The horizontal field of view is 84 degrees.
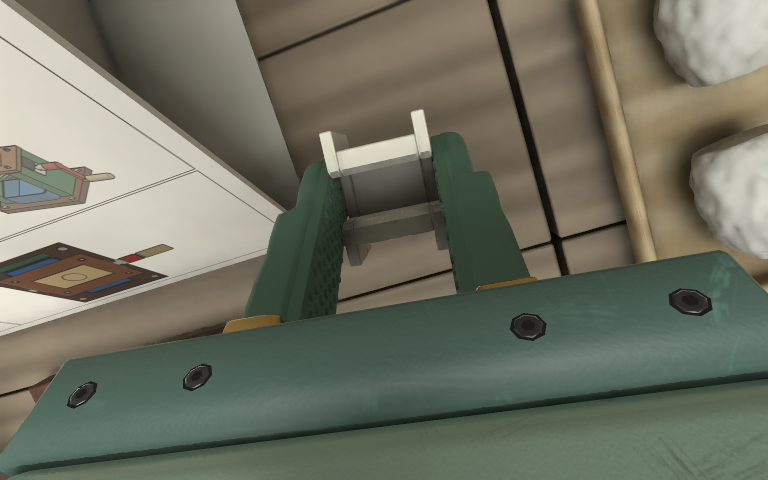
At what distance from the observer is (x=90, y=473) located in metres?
0.058

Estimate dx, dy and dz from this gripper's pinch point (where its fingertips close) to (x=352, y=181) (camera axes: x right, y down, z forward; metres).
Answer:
(-0.012, 0.004, -0.001)

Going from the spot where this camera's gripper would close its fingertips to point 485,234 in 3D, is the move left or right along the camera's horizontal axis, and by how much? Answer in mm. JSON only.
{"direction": "right", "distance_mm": 21}

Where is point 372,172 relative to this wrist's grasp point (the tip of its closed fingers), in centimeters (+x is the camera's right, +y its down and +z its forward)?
(-0.5, 0.1, -0.3)

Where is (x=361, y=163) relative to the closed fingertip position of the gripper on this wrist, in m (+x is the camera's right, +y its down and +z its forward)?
(-0.008, 0.000, -0.018)

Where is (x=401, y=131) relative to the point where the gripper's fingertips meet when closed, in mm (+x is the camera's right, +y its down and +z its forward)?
(9, -36, 86)

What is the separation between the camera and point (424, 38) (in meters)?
0.226

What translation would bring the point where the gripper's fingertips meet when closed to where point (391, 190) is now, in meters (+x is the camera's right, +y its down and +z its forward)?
(0.001, 0.007, -0.002)

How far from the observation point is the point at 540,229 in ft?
0.778

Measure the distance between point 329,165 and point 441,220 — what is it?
0.039 m

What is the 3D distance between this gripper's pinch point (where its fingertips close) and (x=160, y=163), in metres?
0.084

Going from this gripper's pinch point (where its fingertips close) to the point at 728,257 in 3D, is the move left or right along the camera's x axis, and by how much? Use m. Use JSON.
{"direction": "right", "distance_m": 0.047}

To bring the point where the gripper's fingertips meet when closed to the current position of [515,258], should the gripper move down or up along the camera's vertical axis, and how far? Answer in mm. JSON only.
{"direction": "down", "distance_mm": 28}

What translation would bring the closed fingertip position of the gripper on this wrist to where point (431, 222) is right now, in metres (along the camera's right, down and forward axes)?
(0.014, 0.019, -0.016)

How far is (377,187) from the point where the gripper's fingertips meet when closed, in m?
0.007

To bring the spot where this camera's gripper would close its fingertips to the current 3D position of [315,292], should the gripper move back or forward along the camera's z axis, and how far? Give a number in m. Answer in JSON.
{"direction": "back", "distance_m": 0.048}

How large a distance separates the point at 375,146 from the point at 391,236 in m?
0.029

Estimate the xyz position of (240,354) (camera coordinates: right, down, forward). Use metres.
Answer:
(-0.023, 0.018, 0.068)

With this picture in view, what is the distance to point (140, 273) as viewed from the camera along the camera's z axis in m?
0.244

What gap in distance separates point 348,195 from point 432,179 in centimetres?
3.0
